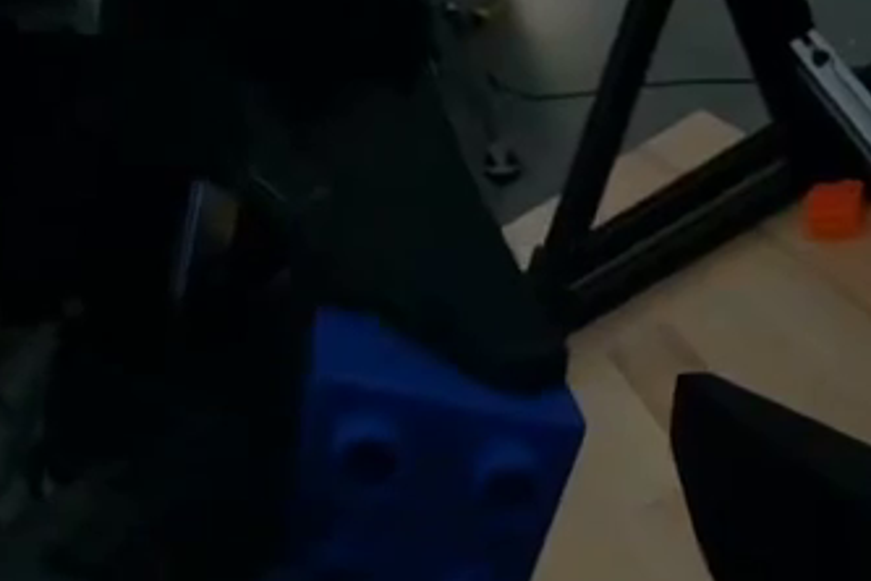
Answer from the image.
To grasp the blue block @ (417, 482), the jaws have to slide left.
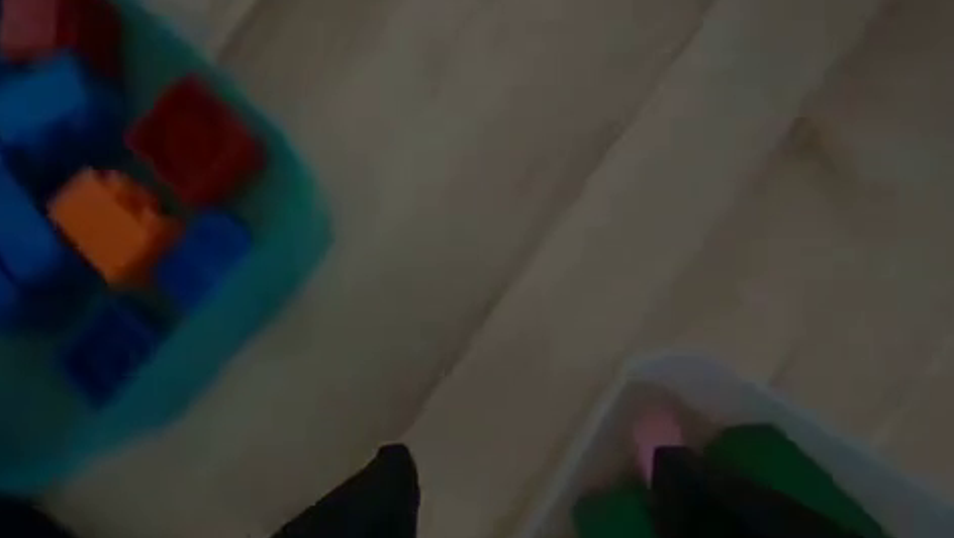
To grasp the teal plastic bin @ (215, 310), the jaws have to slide left.
